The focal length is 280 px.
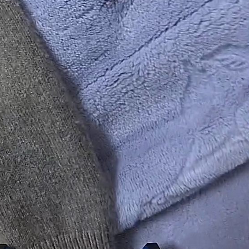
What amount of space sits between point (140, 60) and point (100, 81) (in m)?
0.016

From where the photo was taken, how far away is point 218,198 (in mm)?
96

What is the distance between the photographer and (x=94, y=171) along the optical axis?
0.331 ft

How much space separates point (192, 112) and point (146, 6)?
3.8cm

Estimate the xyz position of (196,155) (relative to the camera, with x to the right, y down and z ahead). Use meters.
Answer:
(0.024, 0.009, 0.091)

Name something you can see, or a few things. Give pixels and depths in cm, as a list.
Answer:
- blanket (217, 31): 8.3 cm

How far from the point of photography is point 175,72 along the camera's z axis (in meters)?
0.090

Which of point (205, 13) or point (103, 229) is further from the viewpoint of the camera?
point (103, 229)

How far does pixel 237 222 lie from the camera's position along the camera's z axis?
3.76 inches

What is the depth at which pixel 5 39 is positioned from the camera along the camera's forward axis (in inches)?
3.91

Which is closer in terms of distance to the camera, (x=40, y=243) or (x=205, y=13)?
(x=205, y=13)

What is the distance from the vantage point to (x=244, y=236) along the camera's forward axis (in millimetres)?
96

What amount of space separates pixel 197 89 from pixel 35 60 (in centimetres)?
5.9

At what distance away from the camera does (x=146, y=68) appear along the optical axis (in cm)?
9.2

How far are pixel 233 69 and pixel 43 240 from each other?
0.099m

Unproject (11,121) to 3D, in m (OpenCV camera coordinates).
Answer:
(-0.044, -0.002, 0.102)

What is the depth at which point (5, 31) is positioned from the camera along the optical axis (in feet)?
0.325
